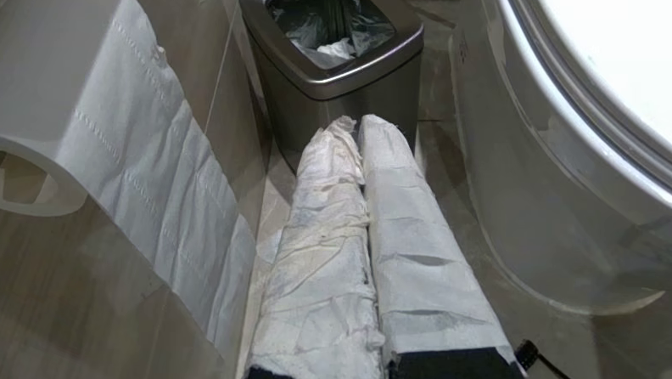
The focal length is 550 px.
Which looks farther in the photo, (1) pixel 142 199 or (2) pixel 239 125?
(2) pixel 239 125

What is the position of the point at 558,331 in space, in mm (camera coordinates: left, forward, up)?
(-301, 767, -193)

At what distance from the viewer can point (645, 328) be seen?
30.04 inches

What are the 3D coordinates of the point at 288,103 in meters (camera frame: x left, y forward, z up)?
(0.066, 0.745, 0.117)

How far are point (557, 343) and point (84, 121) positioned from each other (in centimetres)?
71.1

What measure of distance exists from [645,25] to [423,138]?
55.7 centimetres

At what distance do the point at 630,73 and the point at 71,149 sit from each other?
0.369 metres

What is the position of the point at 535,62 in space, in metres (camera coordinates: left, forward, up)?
(-0.165, 0.462, 0.105)

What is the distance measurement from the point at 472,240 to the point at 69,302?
0.615 meters

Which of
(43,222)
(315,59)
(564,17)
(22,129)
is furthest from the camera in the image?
(315,59)

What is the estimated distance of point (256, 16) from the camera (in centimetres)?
72.5

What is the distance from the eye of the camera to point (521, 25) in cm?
48.5

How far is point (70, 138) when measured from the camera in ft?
0.701

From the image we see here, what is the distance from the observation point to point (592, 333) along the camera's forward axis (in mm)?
763

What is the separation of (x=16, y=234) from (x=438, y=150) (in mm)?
736

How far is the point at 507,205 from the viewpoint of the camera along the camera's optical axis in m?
0.726

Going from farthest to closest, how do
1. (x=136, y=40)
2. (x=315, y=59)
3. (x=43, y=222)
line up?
(x=315, y=59), (x=43, y=222), (x=136, y=40)

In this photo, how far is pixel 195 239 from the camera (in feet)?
1.141

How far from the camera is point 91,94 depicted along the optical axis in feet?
0.738

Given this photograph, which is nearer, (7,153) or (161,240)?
(7,153)

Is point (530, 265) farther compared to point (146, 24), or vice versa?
point (530, 265)

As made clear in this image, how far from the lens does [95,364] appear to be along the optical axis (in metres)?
0.407

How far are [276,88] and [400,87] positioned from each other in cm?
17.1
